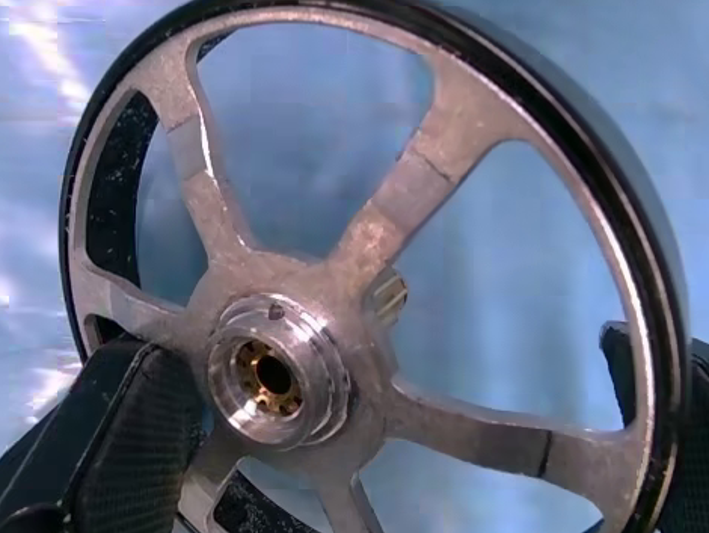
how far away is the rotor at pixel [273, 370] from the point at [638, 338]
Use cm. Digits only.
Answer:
4.6
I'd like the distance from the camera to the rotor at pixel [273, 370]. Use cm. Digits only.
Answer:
8.3
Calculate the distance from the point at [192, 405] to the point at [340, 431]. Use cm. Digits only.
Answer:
2.4
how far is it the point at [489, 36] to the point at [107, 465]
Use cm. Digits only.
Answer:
6.1
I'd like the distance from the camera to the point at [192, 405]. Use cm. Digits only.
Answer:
8.9
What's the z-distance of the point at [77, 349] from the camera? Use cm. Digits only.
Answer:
9.9
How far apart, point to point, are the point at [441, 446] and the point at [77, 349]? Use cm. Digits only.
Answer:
6.3
